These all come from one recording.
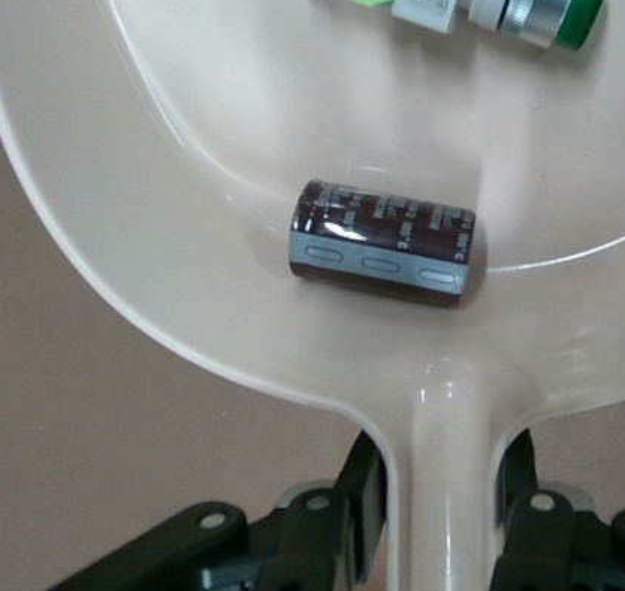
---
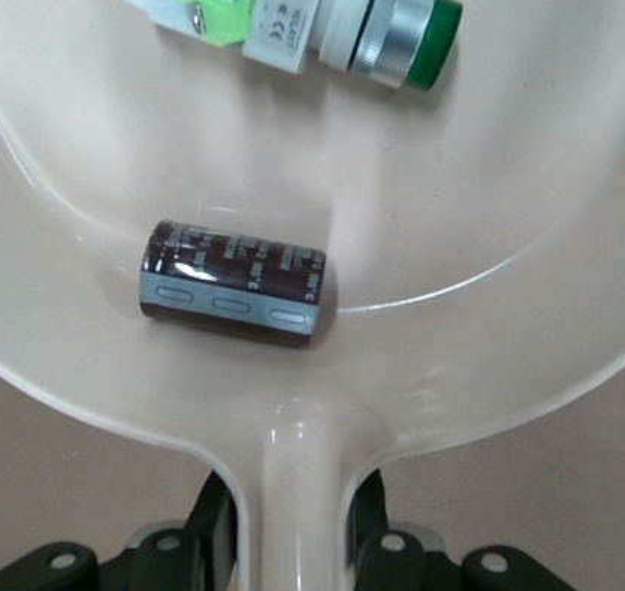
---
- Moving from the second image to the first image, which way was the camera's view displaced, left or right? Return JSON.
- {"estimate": "left"}
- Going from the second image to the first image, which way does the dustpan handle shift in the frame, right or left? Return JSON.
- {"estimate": "right"}
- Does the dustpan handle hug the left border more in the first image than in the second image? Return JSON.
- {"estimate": "no"}
